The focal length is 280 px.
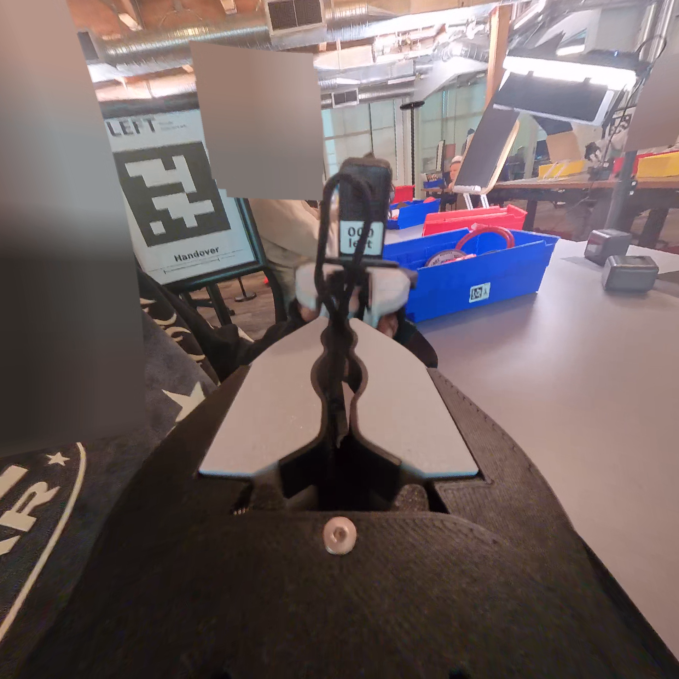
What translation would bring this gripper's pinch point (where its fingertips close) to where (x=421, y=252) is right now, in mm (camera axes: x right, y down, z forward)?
(193, -195, 522)

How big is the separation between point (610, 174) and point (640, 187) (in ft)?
1.81

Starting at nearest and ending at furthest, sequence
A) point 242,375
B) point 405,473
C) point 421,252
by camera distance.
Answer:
point 405,473, point 242,375, point 421,252

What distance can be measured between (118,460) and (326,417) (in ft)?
0.72

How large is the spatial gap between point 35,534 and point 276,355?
192 mm

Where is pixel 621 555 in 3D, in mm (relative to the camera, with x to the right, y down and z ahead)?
(191, 146, 192)

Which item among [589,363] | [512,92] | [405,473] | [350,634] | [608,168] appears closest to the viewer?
[350,634]

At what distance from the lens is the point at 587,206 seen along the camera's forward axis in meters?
2.17

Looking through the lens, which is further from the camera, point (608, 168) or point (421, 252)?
point (608, 168)

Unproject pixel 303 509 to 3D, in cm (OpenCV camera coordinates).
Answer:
(-3.1, 14.8, 24.7)

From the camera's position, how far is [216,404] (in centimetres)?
8.1

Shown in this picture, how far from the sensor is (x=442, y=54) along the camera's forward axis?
498.6 cm

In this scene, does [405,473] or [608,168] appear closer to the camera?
[405,473]

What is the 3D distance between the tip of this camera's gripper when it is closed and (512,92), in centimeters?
93.6

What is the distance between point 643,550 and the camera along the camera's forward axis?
193 mm

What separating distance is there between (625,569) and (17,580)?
356 millimetres

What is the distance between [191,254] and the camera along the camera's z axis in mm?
544

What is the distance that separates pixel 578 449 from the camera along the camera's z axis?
26.4 cm

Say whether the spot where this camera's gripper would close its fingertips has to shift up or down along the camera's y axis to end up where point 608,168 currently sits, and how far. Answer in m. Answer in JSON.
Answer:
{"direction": "up", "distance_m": 1.209}

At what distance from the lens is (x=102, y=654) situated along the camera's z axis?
38 millimetres

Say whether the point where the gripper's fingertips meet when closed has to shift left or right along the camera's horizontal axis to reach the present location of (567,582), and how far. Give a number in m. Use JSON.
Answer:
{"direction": "right", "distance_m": 0.038}

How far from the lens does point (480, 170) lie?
3.682 ft

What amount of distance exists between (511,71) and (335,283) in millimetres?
945

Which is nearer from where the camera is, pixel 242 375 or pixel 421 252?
pixel 242 375

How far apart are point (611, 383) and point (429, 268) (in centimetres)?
26.9

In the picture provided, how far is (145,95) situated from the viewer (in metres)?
4.23

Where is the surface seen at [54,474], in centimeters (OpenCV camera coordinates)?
(-18.3, 8.7, 18.3)
